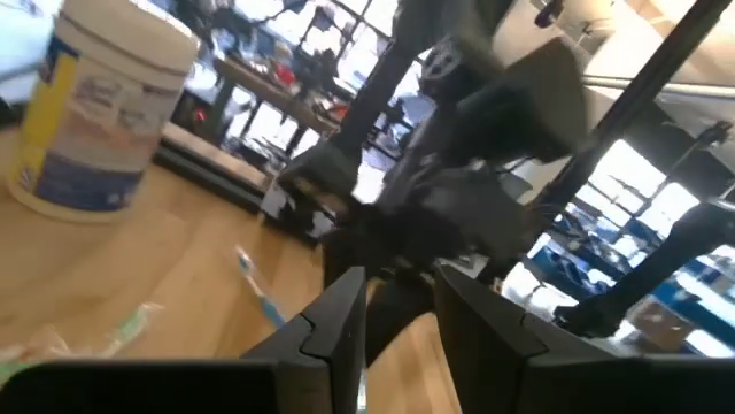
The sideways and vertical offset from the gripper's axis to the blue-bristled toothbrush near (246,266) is 16.3 centimeters left and 16.4 centimeters down.
